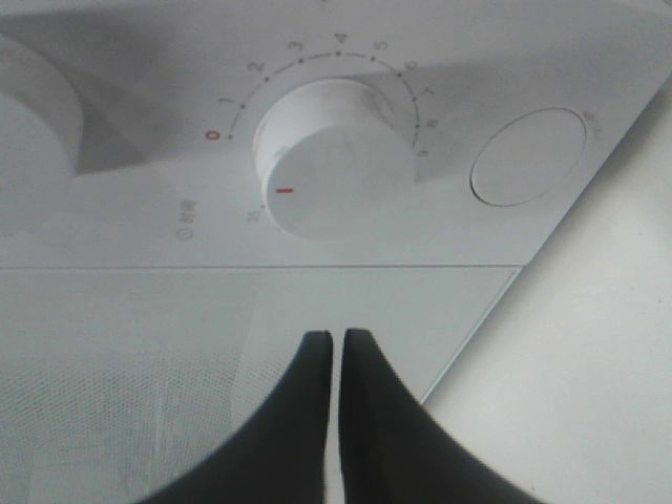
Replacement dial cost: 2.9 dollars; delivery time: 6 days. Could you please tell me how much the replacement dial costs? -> 2.9 dollars
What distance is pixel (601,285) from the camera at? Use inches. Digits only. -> 7.4
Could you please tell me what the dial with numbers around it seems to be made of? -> Most likely plastic
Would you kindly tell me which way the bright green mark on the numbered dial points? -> The mark on the numbered dial is actually red rather than green, and it points to the left.
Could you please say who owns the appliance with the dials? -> Sorry, the photo can't tell me that.
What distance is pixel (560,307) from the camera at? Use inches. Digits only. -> 8.1
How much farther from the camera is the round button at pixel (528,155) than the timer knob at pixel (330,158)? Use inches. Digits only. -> 1.5
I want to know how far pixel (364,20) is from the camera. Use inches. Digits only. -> 4.5
